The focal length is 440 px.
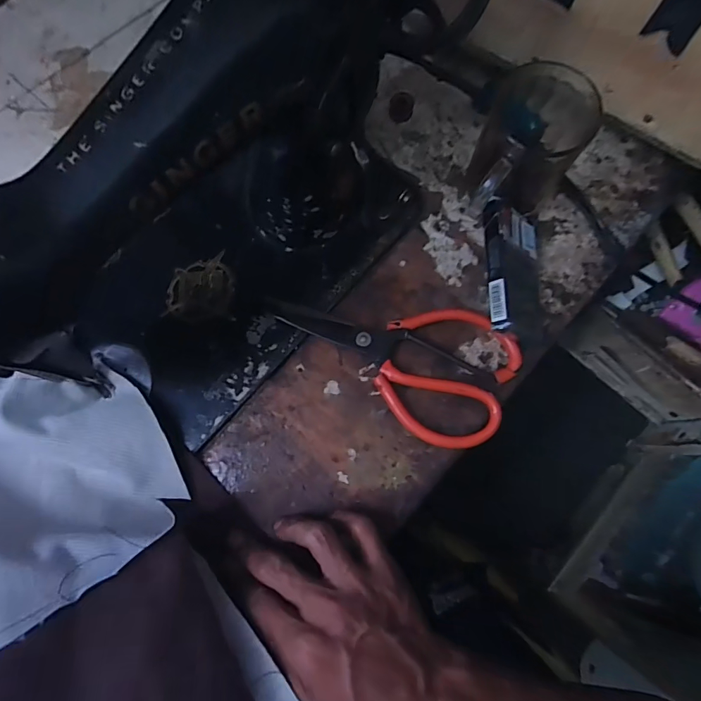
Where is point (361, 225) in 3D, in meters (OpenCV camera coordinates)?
(0.009, -0.104, 0.381)

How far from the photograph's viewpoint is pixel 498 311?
0.32m

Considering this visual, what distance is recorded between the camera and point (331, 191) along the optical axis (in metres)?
0.34

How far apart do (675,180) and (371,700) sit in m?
0.46

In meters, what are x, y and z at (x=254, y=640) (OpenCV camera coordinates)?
(-0.061, 0.184, 0.265)

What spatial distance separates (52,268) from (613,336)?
0.46 meters

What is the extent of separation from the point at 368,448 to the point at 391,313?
11.1cm

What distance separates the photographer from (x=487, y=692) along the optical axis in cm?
25.6

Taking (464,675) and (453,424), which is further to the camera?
(453,424)

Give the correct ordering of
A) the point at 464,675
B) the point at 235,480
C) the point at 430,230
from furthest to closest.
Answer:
the point at 430,230, the point at 235,480, the point at 464,675

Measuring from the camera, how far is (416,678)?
0.813ft

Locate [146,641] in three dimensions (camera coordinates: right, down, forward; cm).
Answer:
(-11.0, 15.8, 22.4)

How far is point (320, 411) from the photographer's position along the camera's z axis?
341 mm

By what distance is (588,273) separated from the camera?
36.8cm

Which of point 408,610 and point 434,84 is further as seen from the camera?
point 434,84

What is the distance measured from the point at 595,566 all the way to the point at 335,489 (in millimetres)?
522

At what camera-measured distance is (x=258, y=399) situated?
344 mm

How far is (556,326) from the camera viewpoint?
1.176ft

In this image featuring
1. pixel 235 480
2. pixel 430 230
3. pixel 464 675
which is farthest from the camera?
pixel 430 230

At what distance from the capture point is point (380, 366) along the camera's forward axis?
1.134ft

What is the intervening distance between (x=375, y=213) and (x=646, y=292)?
31.4cm

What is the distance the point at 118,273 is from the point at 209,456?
0.17 m

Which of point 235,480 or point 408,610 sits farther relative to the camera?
point 235,480
